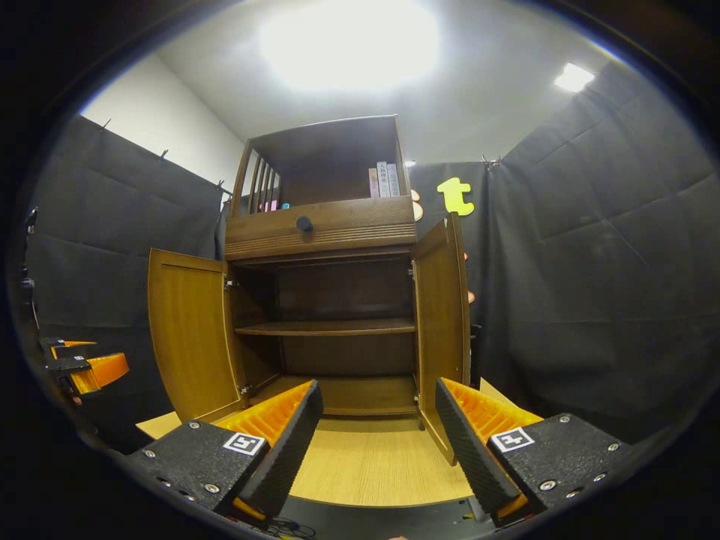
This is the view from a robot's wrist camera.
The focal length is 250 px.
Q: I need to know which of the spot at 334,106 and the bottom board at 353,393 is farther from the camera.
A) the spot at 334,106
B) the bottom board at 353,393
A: A
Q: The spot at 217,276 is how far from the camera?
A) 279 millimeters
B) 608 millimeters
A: B
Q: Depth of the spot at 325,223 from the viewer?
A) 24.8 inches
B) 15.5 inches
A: A
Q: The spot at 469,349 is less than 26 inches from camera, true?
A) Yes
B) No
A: A
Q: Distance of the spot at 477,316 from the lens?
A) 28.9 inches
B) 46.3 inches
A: B
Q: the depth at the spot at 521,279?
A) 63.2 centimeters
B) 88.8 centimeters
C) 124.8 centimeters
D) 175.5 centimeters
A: B
